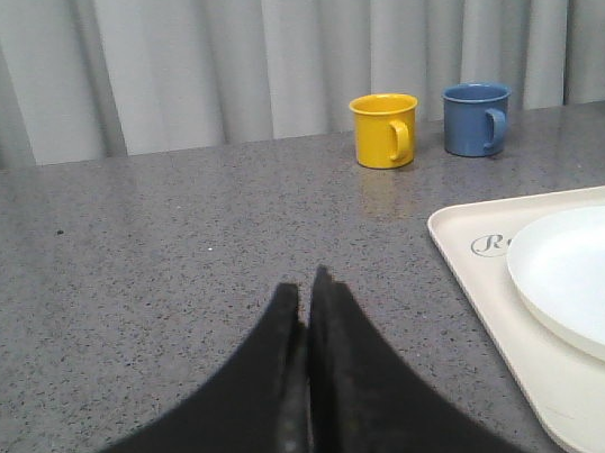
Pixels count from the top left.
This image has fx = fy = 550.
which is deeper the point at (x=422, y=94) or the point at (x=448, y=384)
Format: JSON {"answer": "point at (x=422, y=94)"}
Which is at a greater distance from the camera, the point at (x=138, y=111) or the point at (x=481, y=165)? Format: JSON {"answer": "point at (x=138, y=111)"}
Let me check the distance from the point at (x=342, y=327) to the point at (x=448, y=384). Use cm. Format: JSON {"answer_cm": 25.0}
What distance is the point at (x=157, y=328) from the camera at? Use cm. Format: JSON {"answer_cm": 39.4}
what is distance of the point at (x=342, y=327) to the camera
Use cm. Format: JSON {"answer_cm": 9.3}
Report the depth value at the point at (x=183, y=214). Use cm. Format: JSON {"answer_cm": 55.8}
